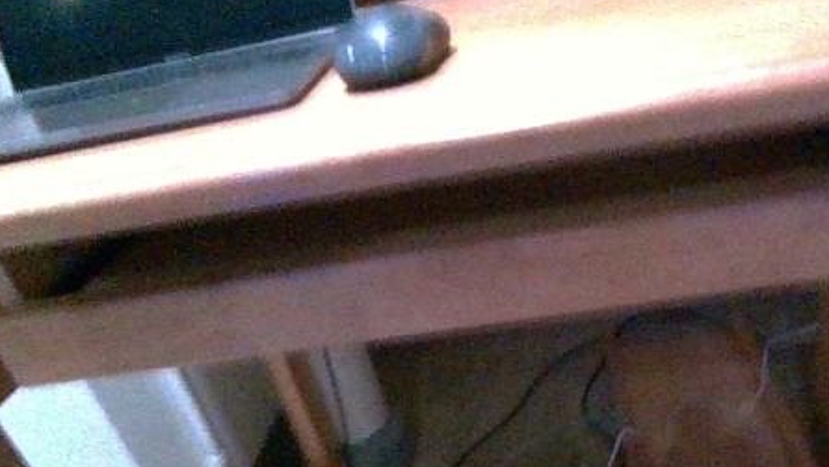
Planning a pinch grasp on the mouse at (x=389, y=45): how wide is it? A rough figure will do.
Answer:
3 inches
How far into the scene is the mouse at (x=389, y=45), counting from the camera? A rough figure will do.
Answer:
17 inches
